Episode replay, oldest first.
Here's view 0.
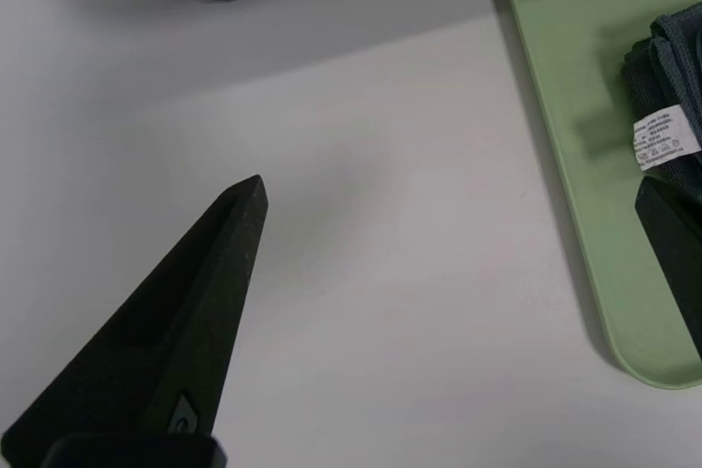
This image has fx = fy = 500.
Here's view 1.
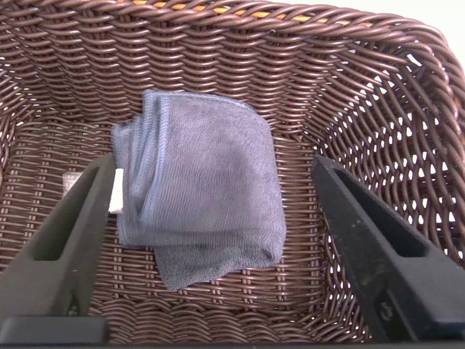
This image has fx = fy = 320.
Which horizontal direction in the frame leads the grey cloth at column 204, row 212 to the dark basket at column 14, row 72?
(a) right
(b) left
b
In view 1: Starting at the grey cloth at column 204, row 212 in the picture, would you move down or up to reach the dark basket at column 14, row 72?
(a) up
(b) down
a
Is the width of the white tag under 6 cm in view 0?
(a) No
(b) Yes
b
